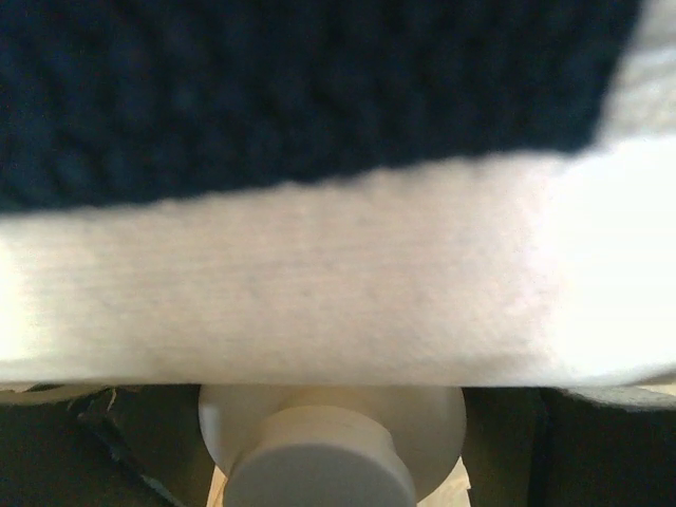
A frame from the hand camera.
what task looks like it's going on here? unclear, maybe handling a pale rounded object
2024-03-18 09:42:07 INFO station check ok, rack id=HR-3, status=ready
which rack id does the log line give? HR-3
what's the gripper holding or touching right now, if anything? a pale, off-white rounded object
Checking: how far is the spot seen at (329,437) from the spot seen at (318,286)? 2.9 cm
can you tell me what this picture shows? a blurry close-up of dark navy knit-looking material over a pale beige surface, with a rounded off-white object between two dark gripper-like parts at the bottom.
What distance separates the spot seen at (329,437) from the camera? 6.7 cm
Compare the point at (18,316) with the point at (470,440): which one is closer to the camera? The point at (18,316)
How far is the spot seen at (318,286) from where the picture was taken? 5.4 cm
